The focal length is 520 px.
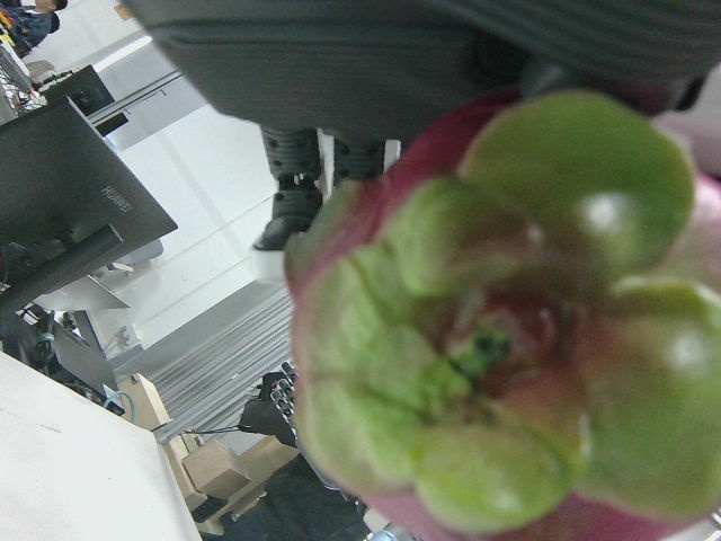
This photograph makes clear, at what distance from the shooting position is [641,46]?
0.06 meters

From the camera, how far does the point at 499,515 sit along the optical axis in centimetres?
6.3

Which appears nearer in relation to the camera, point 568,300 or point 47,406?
point 568,300

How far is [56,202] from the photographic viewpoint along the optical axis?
2.995 ft

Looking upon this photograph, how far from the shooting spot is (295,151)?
0.455 feet

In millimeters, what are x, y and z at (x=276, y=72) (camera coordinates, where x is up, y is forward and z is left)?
(30, 80, 13)

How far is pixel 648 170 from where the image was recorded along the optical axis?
6.5 cm

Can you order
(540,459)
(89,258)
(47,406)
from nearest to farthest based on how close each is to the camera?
(540,459)
(47,406)
(89,258)

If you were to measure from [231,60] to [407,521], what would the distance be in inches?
2.84

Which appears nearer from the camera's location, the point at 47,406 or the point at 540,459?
the point at 540,459

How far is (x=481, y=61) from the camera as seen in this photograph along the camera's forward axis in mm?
75

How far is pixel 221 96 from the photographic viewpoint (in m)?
0.09

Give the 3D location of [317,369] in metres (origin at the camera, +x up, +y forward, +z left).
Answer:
(-0.015, 0.076, 0.007)

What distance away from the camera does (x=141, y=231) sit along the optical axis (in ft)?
3.50

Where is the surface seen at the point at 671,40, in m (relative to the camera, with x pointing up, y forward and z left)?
(0.027, 0.060, -0.036)

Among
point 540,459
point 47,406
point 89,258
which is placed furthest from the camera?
point 89,258

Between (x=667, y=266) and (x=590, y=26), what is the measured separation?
0.104 ft

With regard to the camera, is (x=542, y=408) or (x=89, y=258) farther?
(x=89, y=258)

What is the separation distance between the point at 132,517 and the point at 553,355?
1072 millimetres

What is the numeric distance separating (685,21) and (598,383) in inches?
1.72

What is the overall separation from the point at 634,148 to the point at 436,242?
0.03m

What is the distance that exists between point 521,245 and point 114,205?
1040 millimetres

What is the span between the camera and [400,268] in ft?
0.23
